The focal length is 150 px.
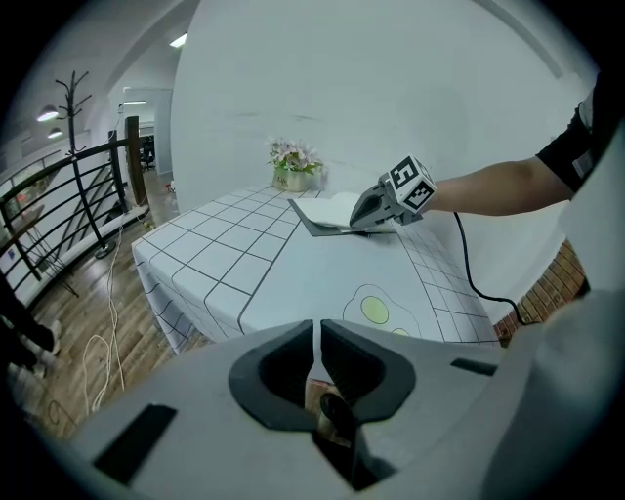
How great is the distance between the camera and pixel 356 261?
28.6 cm

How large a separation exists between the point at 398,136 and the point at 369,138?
12.1 cm

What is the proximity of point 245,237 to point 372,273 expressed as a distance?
0.820 feet

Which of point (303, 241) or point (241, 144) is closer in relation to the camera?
point (303, 241)

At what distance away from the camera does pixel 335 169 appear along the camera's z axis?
1.940 feet

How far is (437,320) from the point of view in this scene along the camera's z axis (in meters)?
0.201

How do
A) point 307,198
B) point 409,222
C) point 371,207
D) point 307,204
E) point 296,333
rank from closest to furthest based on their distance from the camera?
point 296,333 → point 409,222 → point 371,207 → point 307,204 → point 307,198

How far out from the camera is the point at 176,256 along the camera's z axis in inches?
7.38

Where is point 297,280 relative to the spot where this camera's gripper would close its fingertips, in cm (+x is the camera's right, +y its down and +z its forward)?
(-3.3, -0.6, 10.5)

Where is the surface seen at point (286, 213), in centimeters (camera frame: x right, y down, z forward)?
(-7.2, -9.4, 38.1)

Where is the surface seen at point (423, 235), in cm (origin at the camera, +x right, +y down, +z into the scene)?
(44.4, -5.2, 51.9)

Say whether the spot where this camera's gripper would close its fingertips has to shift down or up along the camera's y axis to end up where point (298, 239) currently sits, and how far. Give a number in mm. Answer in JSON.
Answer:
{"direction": "up", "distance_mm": 71}

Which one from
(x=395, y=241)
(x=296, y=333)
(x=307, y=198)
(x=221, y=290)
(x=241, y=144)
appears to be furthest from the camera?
(x=241, y=144)

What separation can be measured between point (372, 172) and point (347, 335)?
2.137ft

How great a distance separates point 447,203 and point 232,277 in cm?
46.1

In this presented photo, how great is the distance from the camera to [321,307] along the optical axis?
0.617ft

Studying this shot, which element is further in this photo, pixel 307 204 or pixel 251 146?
pixel 251 146

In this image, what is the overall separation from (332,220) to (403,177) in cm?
20.0

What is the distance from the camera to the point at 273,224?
0.326m

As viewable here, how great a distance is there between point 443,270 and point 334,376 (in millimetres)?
441

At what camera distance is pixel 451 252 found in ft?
2.038

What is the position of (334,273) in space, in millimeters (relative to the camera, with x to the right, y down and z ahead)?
(34, 43, 243)

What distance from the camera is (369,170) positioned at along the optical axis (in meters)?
0.559

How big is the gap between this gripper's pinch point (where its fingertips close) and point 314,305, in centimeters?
8.2

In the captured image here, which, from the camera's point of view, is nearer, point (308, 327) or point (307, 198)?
point (308, 327)

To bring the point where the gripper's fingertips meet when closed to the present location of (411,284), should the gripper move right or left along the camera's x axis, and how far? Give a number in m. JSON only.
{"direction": "right", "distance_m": 0.191}

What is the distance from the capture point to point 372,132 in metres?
0.477
